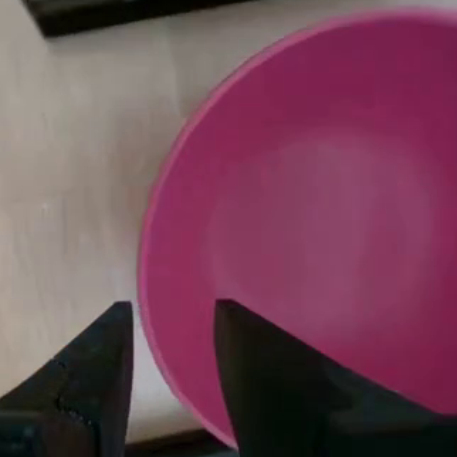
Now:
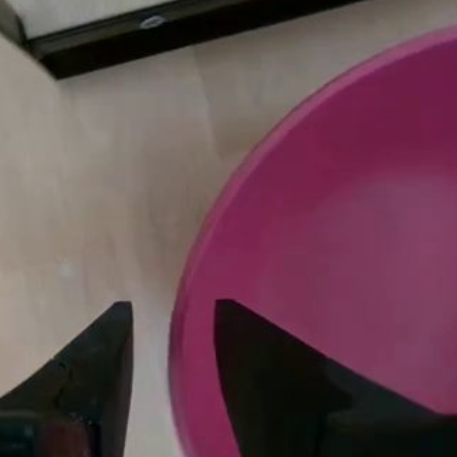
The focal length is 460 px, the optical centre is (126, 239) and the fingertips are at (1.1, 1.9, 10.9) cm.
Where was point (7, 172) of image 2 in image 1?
out of view
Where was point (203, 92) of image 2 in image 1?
[172, 61]
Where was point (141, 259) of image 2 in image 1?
[112, 201]
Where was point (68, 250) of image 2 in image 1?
[50, 191]
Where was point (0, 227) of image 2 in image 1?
out of view
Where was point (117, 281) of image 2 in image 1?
[91, 220]
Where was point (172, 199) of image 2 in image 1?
[140, 151]
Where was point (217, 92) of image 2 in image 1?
[184, 62]
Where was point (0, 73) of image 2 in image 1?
out of view
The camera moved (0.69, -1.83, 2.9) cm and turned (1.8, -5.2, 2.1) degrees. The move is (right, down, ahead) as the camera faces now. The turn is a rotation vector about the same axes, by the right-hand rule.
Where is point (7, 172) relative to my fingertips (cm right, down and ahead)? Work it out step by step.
Match in image 1: out of view, so can't triangulate
Depth ≈ 17.7 cm
Right of the camera = (x − centre x) × depth ÷ focal length = (7 − 126) × 17.7 ÷ 460 = -4.6 cm
Down from the camera = (y − centre y) × depth ÷ focal length = (172 − 239) × 17.7 ÷ 460 = -2.6 cm
Offset = (right, down, depth) − fingertips = (-4.6, -2.6, 17.7) − (1.1, 1.9, 10.9) = (-5.7, -4.5, 6.8) cm
Is that point where the fingertips would close? no
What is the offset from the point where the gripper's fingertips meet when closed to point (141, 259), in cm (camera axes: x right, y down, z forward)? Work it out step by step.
Match in image 1: (112, 201)
Lens distortion: small
With the camera's turn undone = (112, 201) rotated by (-1.8, 5.2, -2.1) degrees = (153, 215)
Disparity in y = 215 − 259 = -44 px
Pixels from centre = 215 − 239 = -24 px
Depth = (focal length × move down − pixels from centre × move ahead) ÷ disparity = (460 × (-1.83) − (-24) × 2.9) ÷ (-44) = (-841.8 − (-69.6)) ÷ (-44) = -772.2 ÷ (-44) = 17.6 cm
Right of the camera = (x − centre x) × depth ÷ focal length = (141 − 126) × 17.6 ÷ 460 = 0.6 cm
Down from the camera = (y − centre y) × depth ÷ focal length = (259 − 239) × 17.6 ÷ 460 = 0.8 cm
Offset = (right, down, depth) − fingertips = (0.6, 0.8, 17.6) − (1.1, 1.9, 10.9) = (-0.5, -1.1, 6.7) cm
Is that point where the fingertips would close? no
